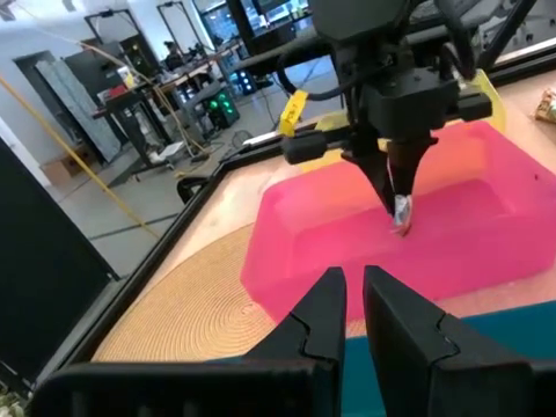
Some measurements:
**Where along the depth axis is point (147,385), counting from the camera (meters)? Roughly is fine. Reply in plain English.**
The camera is separated from point (147,385) by 0.04 meters.

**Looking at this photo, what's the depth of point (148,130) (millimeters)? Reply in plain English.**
Point (148,130) has a depth from the camera of 4427 millimeters.

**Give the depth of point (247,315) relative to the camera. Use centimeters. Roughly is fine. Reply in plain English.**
The estimated depth of point (247,315) from the camera is 38 centimeters.

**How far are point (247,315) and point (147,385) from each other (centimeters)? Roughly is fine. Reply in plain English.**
The straight-line distance between point (247,315) and point (147,385) is 36 centimeters.

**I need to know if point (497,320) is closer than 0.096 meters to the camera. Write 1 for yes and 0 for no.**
0

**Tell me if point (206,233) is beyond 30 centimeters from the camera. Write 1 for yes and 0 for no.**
1

